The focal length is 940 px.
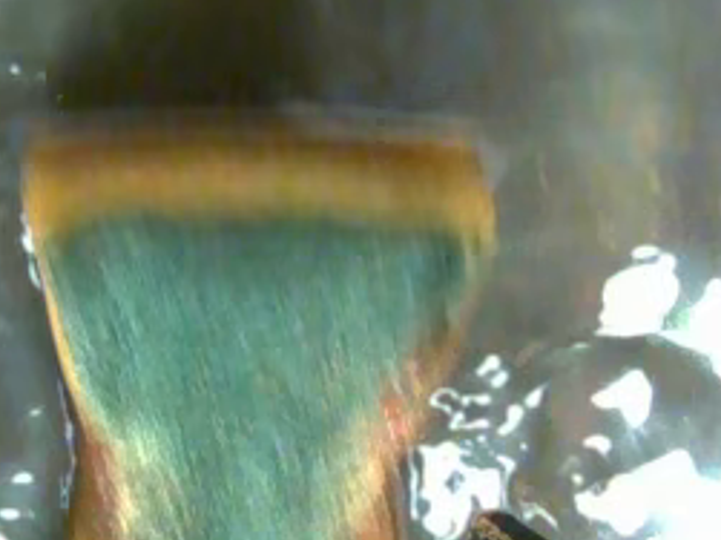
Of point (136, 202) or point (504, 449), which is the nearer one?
point (136, 202)

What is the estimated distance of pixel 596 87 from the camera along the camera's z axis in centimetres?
12.8

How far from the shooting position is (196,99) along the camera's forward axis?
0.392 ft

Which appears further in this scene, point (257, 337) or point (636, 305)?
point (636, 305)

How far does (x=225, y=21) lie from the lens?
0.379 feet

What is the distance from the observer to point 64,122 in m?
0.116

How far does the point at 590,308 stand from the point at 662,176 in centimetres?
2.1

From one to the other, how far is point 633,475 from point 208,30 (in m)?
0.095

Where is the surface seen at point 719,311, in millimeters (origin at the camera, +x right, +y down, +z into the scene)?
(50, 6, 146)

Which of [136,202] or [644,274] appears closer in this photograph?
[136,202]

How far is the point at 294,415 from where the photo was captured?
12.2 cm

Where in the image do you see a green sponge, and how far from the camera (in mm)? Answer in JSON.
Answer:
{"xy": [254, 455], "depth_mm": 123}

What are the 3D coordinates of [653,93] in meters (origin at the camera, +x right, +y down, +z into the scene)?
(0.037, -0.023, 0.130)

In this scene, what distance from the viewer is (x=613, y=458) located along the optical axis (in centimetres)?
15.3

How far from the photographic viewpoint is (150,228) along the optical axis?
4.57 inches

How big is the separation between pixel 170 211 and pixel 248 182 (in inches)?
0.41

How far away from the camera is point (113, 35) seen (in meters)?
0.113

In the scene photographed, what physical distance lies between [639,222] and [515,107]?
0.025 metres
